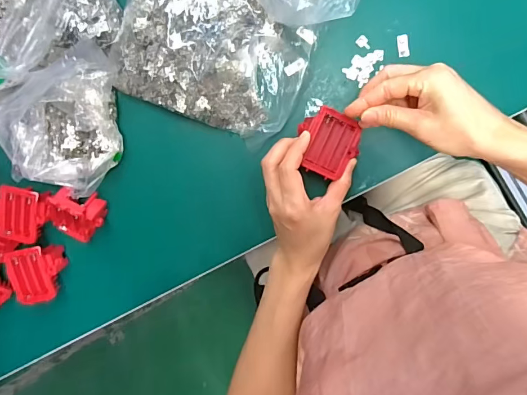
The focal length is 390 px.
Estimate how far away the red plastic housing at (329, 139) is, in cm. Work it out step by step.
Edge pixels: (329, 107), (329, 181)
True size ≈ 7.7 cm
Size in the image = 181 − 107 = 74 px
Distance = focal length × true size / size in the image = 390 × 7.7 / 74 = 40.6 cm
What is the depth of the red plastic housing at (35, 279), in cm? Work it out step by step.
Edge pixels: (2, 262), (68, 262)
True size ≈ 7.9 cm
Size in the image = 68 − 2 = 66 px
Distance = focal length × true size / size in the image = 390 × 7.9 / 66 = 46.7 cm
